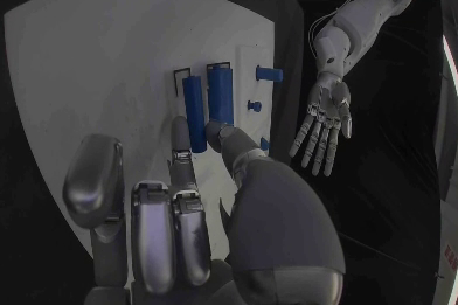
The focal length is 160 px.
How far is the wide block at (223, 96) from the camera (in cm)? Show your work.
Actual size ≈ 2.5 cm
Edge pixels: (209, 96), (233, 96)
Size in the image = 233 - 209 = 24 px
Distance = focal length * actual size / size in the image = 160 * 2.5 / 24 = 16.7 cm
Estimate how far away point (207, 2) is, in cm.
14.4
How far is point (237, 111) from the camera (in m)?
0.233
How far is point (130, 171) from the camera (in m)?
0.130
